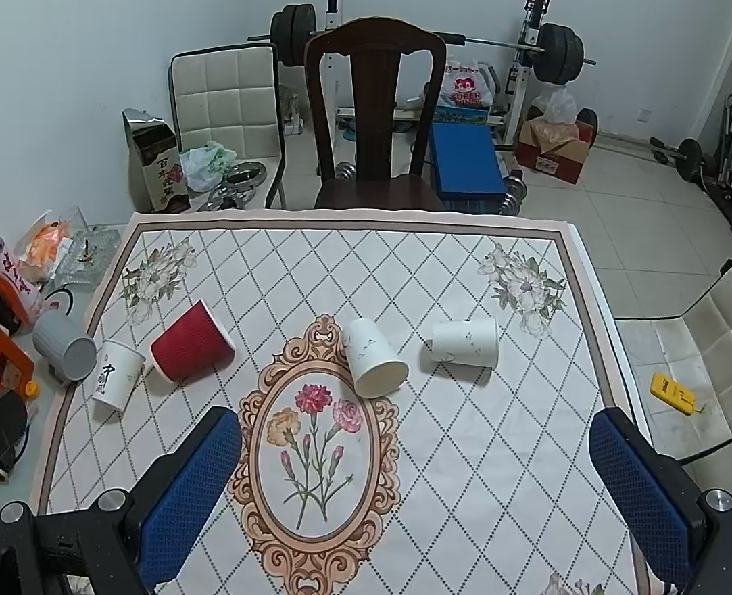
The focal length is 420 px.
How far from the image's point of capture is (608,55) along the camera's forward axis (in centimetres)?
192.3

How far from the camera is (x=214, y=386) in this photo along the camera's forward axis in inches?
22.42

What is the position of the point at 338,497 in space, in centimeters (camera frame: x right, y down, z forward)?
(-3.8, 24.6, 47.4)

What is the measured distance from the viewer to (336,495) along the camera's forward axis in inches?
18.73

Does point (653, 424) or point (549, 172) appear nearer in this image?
point (653, 424)

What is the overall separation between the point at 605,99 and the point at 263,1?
7.191 feet

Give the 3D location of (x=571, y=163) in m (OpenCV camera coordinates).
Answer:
(1.117, -0.745, 2.015)

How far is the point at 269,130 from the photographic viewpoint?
1.388 m

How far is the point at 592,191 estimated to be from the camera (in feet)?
6.822

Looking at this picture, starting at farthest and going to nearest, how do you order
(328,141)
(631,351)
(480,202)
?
(480,202), (328,141), (631,351)

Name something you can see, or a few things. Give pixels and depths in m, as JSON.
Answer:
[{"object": "table", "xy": [486, 515], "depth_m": 0.452}]

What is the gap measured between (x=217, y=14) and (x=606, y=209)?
2.230m

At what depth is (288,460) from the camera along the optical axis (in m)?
0.506

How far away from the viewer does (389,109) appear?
4.009 ft

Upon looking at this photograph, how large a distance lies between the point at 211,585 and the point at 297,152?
220.3 centimetres

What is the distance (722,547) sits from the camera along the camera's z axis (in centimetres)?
4.3

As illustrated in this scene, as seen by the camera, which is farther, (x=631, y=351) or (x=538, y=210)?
(x=538, y=210)

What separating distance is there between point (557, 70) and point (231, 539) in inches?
85.67
